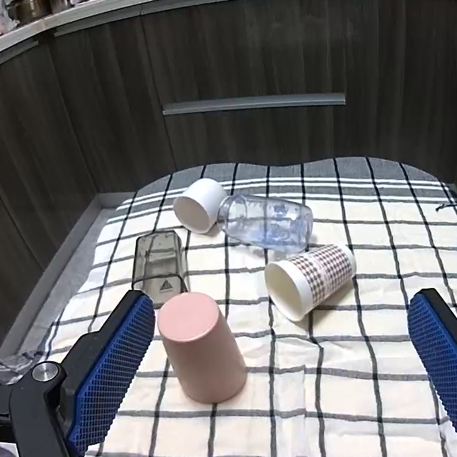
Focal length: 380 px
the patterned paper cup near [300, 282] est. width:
61 mm.
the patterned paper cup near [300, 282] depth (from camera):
394 mm.
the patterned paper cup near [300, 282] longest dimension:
108 mm.
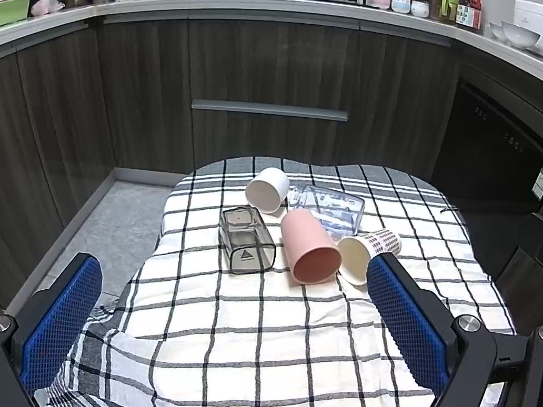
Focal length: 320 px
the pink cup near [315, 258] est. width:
68 mm.
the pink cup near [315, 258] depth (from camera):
440 mm.
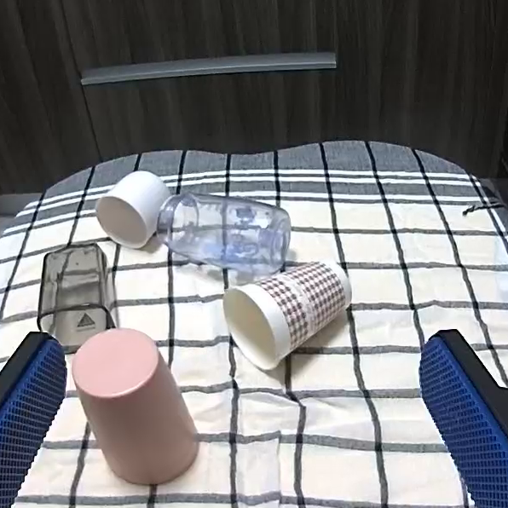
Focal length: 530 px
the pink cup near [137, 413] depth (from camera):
304 mm.
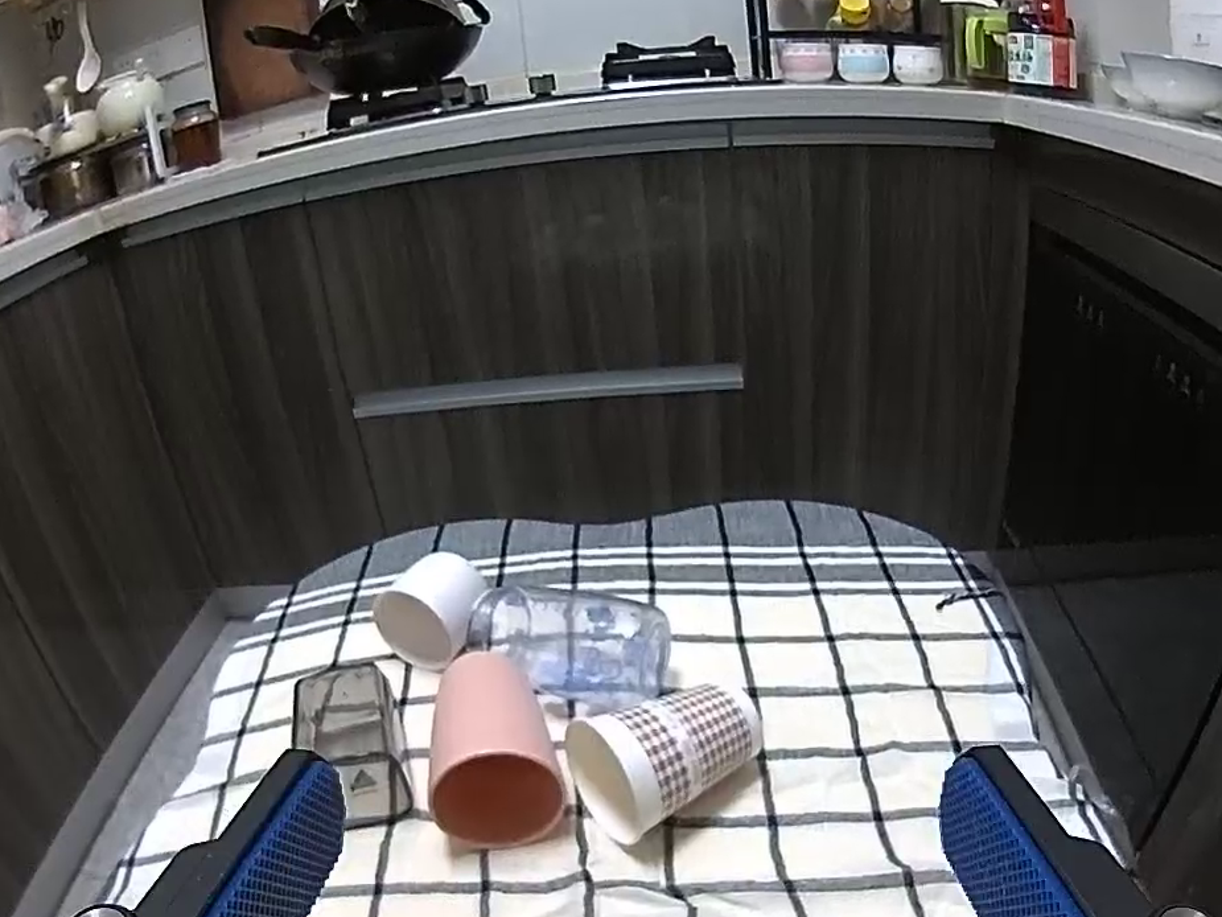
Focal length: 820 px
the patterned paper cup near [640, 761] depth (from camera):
401 mm.
